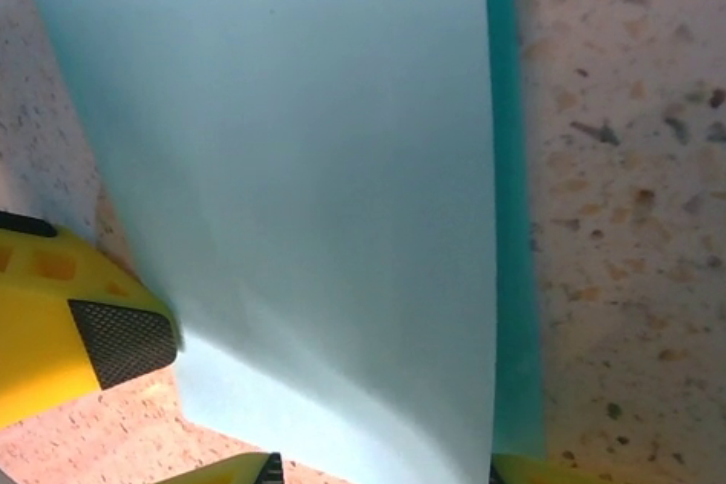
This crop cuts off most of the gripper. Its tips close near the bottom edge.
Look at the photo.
The lateral move that lines the hand up with the light-blue paper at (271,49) is 1.6cm left.
Seen from the camera, the light-blue paper lies at a depth of 8.9cm.
